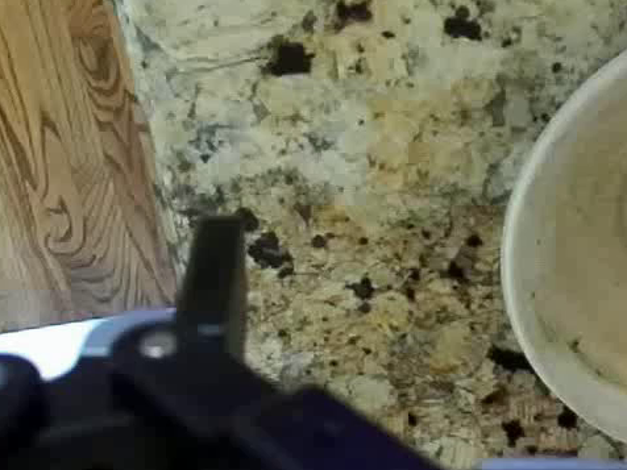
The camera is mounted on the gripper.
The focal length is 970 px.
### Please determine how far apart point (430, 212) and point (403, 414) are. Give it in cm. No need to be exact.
My estimate is 11 cm.

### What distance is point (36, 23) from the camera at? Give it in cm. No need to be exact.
Its depth is about 137 cm.

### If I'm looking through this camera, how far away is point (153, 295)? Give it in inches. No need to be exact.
That's 60 in.

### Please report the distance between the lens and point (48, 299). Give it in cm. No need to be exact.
Estimated at 154 cm.

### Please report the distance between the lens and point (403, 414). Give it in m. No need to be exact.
The depth is 0.50 m.

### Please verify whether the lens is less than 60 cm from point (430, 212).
yes

